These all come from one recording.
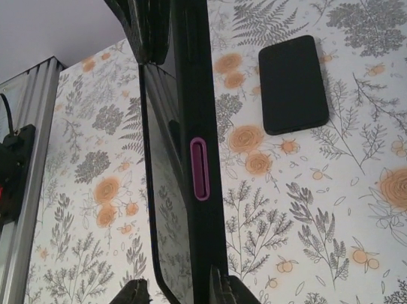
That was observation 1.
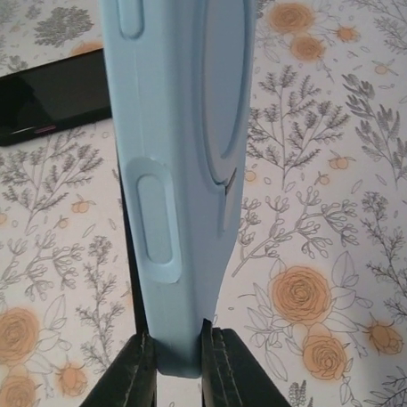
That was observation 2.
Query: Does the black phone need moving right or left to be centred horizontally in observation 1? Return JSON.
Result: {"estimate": "left"}
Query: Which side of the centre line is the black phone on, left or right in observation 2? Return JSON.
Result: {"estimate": "left"}
